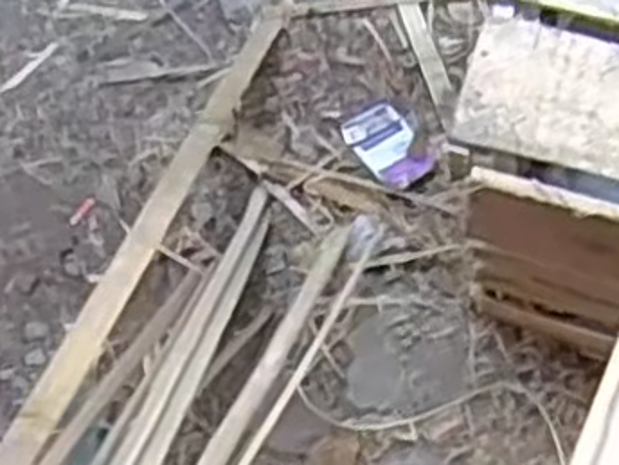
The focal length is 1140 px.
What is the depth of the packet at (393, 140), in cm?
121.8
